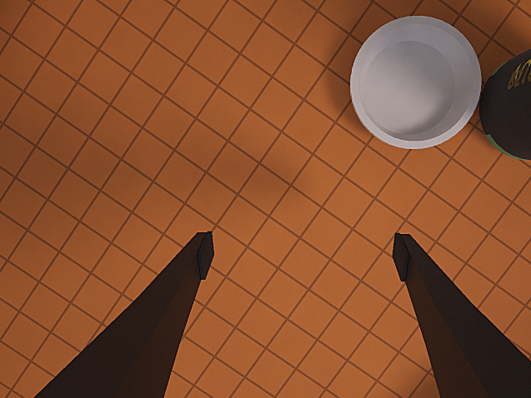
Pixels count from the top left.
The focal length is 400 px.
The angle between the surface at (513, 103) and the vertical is 0°.
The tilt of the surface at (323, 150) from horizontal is 0°.
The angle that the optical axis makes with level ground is 83°.
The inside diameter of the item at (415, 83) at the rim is 5 centimeters.
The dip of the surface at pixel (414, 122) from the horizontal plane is 0°.
